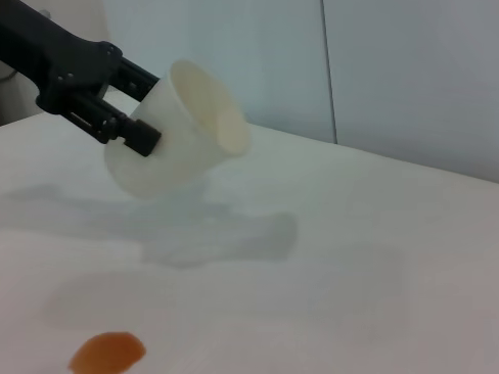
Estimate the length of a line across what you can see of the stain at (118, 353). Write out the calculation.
Physical size ≈ 4.4 cm
Opposite edges: (76, 353), (145, 353)
Apparent size = 145 - 76 = 69 px
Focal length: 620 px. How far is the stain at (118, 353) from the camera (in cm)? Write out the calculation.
Depth = focal length · physical size / apparent size = 620 · 4.4 / 69 = 39.5 cm
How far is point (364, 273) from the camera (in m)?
0.408
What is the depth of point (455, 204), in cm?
46.7
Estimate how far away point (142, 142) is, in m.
0.370
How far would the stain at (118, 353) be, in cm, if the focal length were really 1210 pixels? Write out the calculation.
Depth = focal length · physical size / apparent size = 1210 · 4.4 / 69 = 77.2 cm
